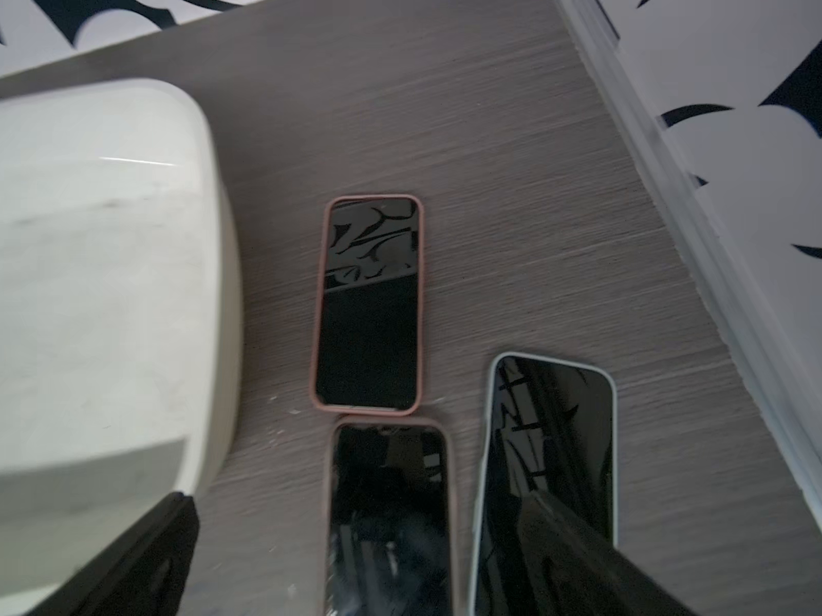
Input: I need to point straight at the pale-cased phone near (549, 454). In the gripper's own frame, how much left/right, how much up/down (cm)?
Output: Right 10.8 centimeters, down 8.0 centimeters.
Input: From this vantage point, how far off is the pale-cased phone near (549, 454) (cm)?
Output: 21.0 centimeters.
